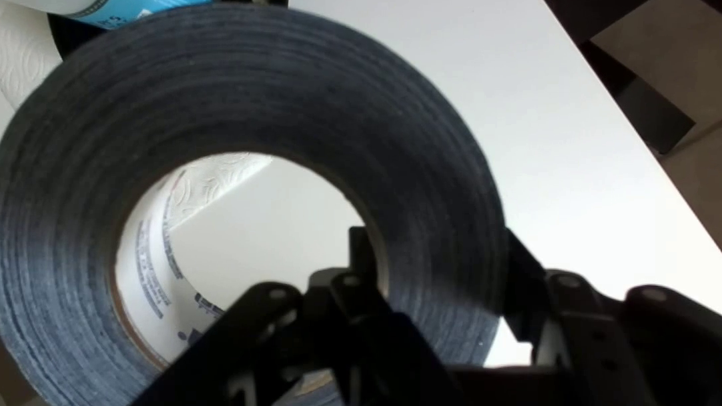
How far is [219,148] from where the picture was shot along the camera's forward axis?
0.421ft

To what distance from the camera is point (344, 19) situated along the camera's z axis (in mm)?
371

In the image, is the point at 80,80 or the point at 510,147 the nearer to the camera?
the point at 80,80

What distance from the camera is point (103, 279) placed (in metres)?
0.14

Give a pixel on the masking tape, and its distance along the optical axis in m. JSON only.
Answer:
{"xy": [241, 77], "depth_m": 0.123}

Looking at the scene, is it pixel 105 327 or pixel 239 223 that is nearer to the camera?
pixel 105 327

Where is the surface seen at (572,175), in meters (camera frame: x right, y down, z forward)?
(0.150, -0.020, 0.355)

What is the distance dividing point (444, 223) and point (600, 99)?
0.27 m

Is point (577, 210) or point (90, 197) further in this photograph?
point (577, 210)

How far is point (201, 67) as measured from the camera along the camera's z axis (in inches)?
4.76

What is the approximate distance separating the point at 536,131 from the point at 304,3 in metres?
0.20

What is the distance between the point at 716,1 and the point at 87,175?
0.48 m

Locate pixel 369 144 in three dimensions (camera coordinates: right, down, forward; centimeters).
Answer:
(0.2, -1.6, 13.0)

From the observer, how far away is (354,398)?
0.10 meters

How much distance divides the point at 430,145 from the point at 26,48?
1.392ft

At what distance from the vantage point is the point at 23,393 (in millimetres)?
461

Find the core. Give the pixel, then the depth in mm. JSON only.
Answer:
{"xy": [149, 283], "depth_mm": 161}

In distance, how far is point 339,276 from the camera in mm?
128

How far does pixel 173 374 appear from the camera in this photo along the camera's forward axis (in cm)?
9.0
